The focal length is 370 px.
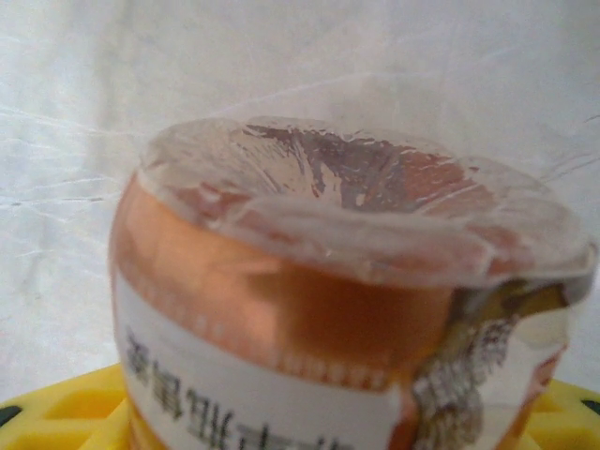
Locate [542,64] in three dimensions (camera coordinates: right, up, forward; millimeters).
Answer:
(57, 37, 83)

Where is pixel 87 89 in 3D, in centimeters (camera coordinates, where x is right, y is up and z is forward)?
(-6.2, 4.1, 10.9)

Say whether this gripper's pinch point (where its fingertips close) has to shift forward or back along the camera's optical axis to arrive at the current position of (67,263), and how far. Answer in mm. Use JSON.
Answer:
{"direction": "forward", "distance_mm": 34}

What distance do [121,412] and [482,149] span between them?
95 mm

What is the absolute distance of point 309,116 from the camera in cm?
9.7

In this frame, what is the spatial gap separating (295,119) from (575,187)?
2.79 inches

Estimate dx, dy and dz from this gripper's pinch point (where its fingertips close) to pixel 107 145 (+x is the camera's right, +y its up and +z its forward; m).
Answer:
(-0.058, 0.060, 0.019)

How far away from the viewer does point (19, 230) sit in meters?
0.128

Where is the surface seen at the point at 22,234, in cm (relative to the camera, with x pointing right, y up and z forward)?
(-9.5, -0.3, 12.8)

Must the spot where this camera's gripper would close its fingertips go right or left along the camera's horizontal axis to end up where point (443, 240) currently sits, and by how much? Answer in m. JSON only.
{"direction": "right", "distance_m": 0.028}

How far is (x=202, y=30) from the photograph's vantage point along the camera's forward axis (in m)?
0.098

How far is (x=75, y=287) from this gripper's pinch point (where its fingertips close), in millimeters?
87

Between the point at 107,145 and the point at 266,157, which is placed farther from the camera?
the point at 107,145

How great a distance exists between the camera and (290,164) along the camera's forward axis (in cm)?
7.4

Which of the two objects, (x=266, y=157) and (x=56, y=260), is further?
(x=56, y=260)

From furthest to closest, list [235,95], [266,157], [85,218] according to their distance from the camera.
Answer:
[85,218], [235,95], [266,157]

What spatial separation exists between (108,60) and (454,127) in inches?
3.83

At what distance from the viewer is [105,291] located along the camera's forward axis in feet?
0.413

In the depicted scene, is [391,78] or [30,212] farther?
[30,212]

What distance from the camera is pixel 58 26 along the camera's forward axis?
106mm

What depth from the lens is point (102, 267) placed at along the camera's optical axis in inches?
4.87

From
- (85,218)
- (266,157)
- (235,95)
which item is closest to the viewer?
(266,157)

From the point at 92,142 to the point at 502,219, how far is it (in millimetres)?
114

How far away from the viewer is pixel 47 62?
0.360 feet

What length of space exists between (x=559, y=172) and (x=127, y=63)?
0.387ft

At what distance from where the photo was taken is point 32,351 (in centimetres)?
14.1

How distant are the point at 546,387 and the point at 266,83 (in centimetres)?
9.2
